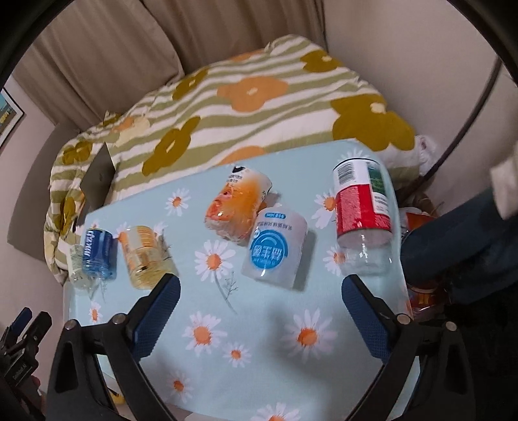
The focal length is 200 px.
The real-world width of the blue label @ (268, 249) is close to 4 cm.
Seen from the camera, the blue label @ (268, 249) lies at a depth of 19 cm.
